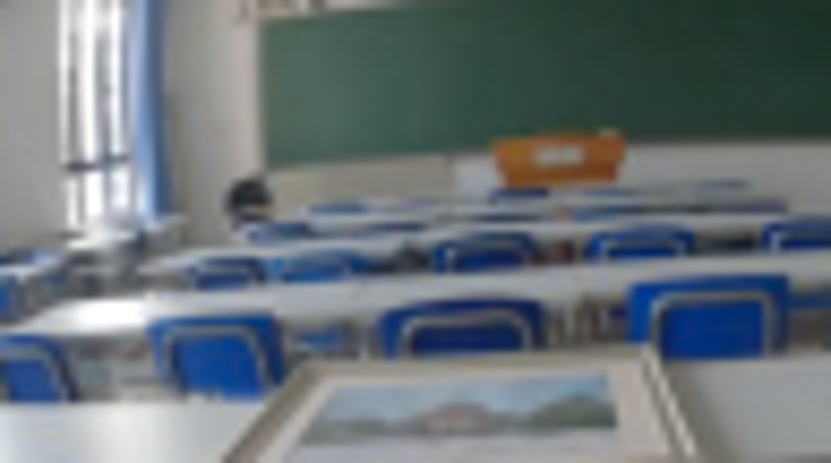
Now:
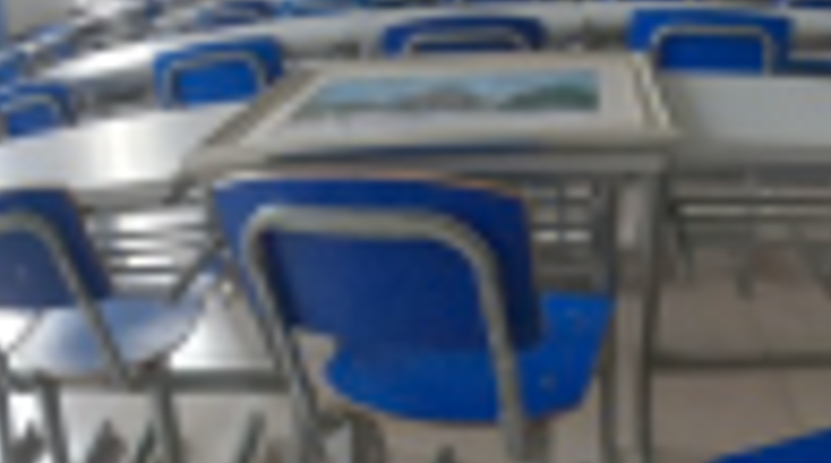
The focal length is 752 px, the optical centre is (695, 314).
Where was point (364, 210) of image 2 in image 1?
out of view
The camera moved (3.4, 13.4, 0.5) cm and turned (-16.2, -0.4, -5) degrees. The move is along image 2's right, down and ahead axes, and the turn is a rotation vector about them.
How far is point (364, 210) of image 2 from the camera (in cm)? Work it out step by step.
Same point in image 1: out of view, so can't triangulate
Depth ≈ 67.0 cm
